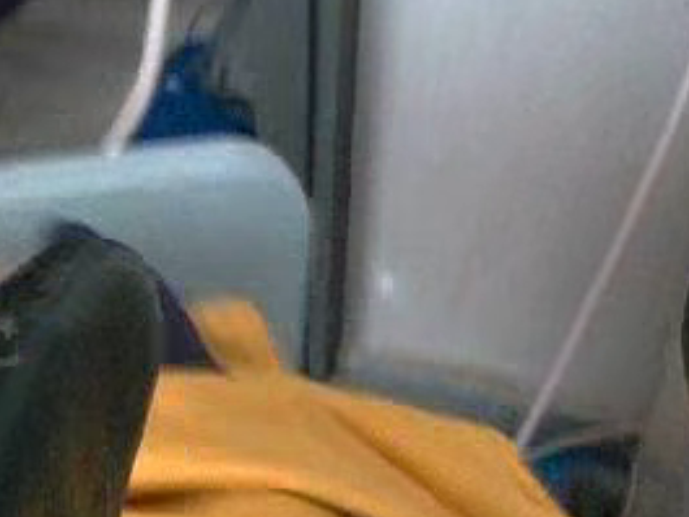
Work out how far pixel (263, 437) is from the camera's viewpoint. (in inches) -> Around 10.4 in.
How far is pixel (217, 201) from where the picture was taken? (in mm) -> Around 417 mm.
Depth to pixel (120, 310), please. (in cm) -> Around 9.4 cm.
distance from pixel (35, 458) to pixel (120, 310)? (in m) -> Around 0.027 m.
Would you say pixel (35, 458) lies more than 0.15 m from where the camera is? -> No.
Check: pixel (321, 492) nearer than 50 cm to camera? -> Yes.
